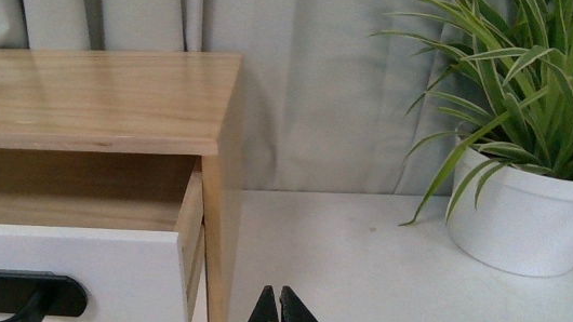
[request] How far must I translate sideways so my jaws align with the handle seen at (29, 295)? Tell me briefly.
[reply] 0.115 meters to the left, approximately.
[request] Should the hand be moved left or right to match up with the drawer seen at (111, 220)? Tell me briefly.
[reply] Going by the photo, left.
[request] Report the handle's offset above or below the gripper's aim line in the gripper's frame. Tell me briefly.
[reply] That's 0.089 meters down, gripper frame.
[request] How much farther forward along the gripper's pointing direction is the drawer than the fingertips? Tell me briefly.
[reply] Something like 0.217 meters.
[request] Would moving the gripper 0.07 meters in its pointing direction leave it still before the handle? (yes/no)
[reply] Yes.
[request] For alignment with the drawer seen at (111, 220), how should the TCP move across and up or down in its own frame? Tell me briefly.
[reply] Shift 0.105 meters to the left and 0.121 meters down.
